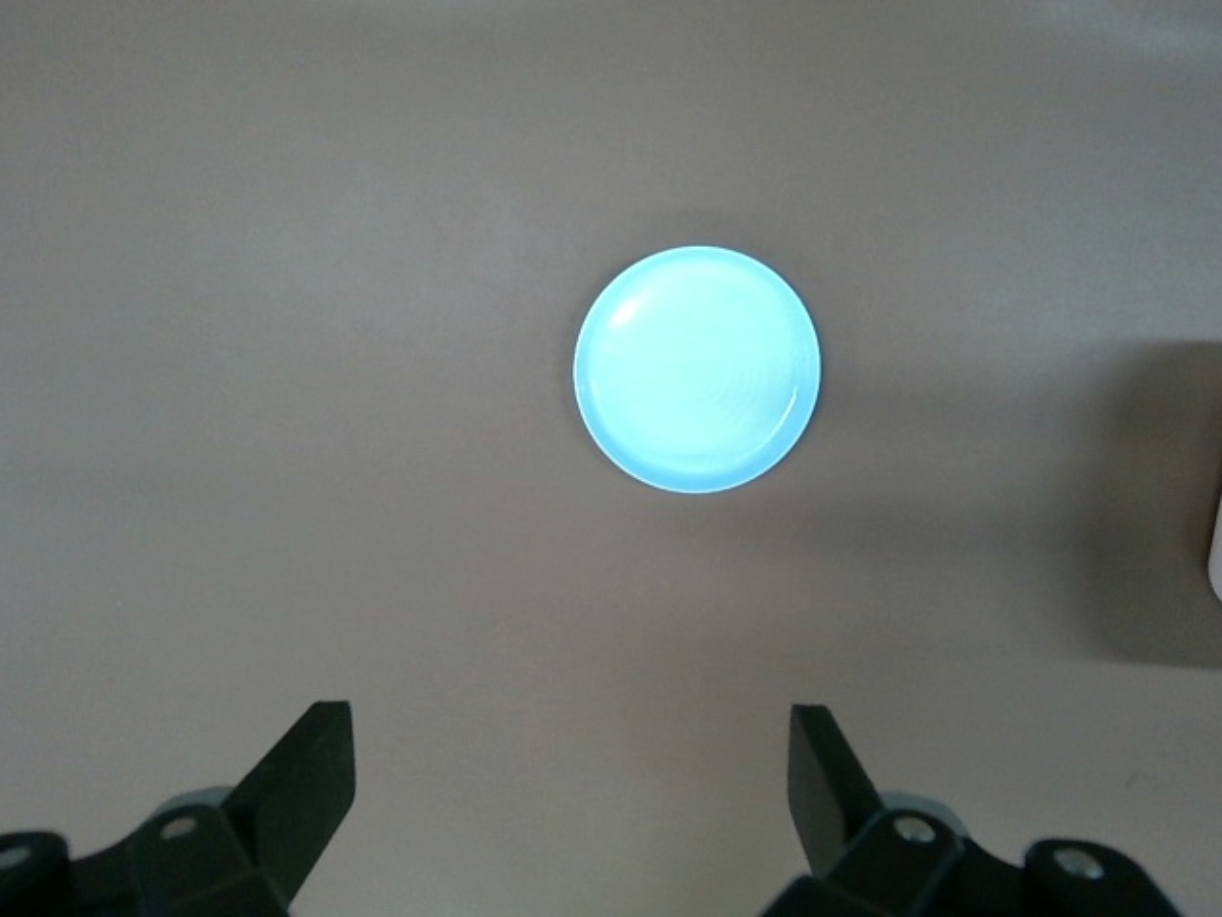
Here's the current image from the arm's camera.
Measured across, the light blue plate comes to 19 centimeters.
